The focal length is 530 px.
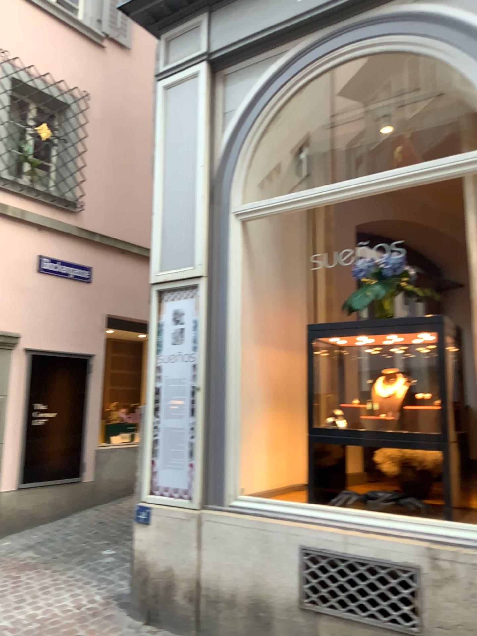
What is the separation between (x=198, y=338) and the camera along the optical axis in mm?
3729

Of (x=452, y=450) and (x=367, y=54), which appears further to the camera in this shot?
(x=367, y=54)

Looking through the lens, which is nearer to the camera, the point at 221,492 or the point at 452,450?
the point at 452,450

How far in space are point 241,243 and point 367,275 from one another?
3.17 ft

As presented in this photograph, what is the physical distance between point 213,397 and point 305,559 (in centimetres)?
117

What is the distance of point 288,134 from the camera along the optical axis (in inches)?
158

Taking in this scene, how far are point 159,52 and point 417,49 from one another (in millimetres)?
2223

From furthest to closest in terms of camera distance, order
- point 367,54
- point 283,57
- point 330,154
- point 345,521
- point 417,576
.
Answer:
point 330,154 → point 283,57 → point 367,54 → point 345,521 → point 417,576

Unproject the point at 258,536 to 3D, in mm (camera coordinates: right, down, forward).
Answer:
(128, 1386, 3234)

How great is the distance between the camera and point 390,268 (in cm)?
354

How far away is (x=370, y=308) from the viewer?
11.4ft

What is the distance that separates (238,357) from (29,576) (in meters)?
2.57

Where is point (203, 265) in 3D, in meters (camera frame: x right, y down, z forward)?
(-0.25, -0.33, 3.82)

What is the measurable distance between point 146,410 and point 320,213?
87.2 inches

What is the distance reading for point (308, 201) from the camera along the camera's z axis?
3.54 m

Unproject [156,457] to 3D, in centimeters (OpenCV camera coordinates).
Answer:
(-60, 108, 390)

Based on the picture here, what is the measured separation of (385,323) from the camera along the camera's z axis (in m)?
3.43

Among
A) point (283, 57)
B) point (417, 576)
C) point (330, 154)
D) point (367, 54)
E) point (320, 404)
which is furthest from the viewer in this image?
point (330, 154)

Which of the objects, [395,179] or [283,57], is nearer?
[395,179]

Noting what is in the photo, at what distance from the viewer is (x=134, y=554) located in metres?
3.75

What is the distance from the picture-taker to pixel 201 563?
11.2 feet

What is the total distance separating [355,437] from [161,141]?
2689 mm

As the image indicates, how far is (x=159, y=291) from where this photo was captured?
390cm
